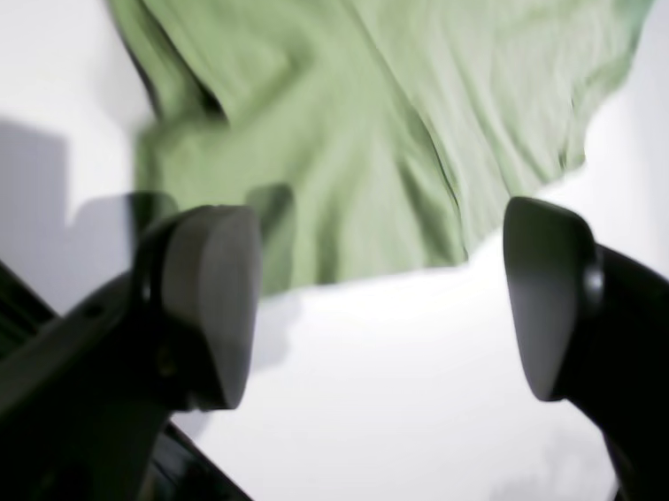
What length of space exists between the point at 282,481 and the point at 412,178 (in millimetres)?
176

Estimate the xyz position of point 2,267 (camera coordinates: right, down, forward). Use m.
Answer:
(-0.107, 0.006, 0.166)

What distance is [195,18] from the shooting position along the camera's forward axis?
19.2 cm

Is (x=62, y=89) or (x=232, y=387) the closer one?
(x=232, y=387)

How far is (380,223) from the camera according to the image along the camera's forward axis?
26.6 cm

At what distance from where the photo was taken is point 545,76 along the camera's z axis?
1.188 feet

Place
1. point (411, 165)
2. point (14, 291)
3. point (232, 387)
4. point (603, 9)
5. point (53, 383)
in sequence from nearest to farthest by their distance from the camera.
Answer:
1. point (53, 383)
2. point (232, 387)
3. point (14, 291)
4. point (411, 165)
5. point (603, 9)

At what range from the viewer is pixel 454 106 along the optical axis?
11.65 inches

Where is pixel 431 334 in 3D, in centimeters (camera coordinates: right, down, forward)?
(6.3, 5.4, 30.6)

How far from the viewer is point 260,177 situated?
0.715ft

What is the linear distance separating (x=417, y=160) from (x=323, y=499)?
197mm

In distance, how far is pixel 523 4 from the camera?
0.336m

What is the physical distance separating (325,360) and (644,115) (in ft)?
1.535

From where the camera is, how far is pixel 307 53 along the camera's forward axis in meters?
0.227

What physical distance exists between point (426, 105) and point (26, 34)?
192mm

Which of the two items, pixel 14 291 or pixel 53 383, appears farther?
pixel 14 291

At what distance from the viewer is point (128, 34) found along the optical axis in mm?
181

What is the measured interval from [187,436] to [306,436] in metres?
0.066

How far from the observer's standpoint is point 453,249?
0.305 meters

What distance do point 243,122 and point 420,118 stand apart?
4.40 inches

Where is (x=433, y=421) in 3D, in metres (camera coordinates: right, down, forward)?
(0.067, 0.115, 0.320)

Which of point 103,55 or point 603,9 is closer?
point 103,55

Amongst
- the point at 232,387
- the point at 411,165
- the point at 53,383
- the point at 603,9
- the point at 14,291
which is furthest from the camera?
the point at 603,9
